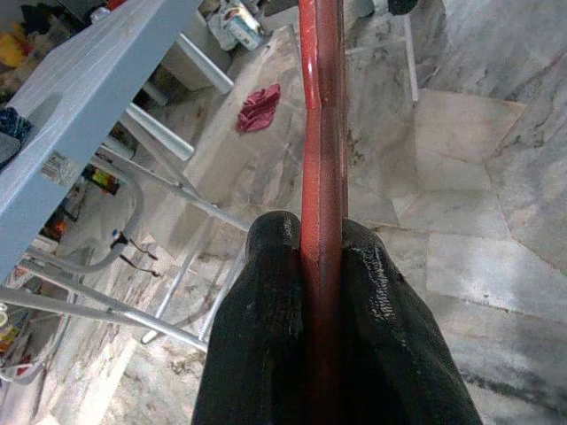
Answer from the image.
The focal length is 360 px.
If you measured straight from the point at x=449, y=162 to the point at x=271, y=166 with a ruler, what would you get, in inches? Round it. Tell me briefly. Measured point to point, the point at x=449, y=162 and the point at x=271, y=166 are 25 inches apart.
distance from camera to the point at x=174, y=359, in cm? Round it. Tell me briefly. The depth of the point at x=174, y=359 is 117 centimetres.
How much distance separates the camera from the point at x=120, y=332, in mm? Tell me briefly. The point at x=120, y=332 sits 1399 millimetres from the camera.
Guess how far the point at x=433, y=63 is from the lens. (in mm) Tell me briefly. The point at x=433, y=63 has a depth from the camera of 1195 millimetres.
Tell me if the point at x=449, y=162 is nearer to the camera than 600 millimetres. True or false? false
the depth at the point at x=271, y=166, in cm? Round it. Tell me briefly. Looking through the camera, the point at x=271, y=166 is about 137 centimetres away.
